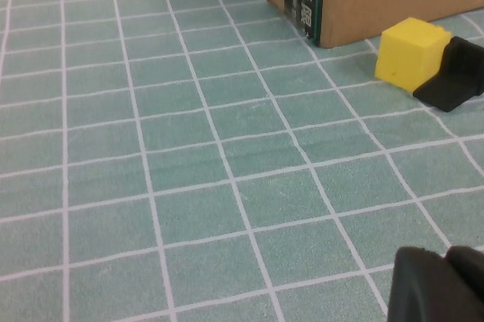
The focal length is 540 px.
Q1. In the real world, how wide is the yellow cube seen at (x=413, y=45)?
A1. Approx. 4.5 cm

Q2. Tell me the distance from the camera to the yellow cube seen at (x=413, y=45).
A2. Approx. 38.2 cm

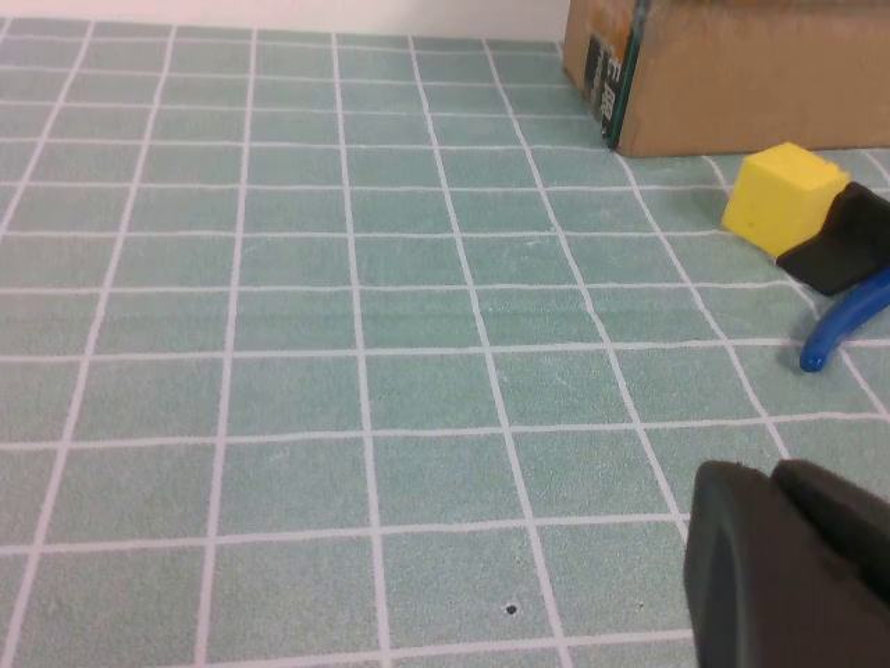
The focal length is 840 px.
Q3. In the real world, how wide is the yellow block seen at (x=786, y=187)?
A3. Approx. 4.4 cm

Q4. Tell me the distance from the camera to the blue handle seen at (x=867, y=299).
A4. Approx. 35.1 cm

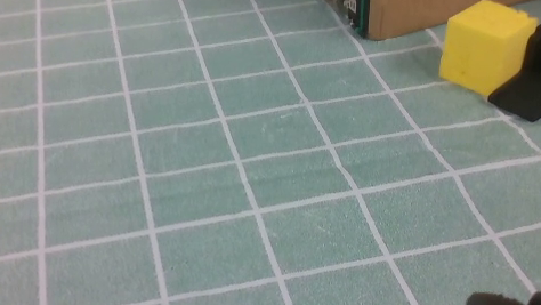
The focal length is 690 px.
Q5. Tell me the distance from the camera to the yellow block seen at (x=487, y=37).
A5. Approx. 37.7 cm

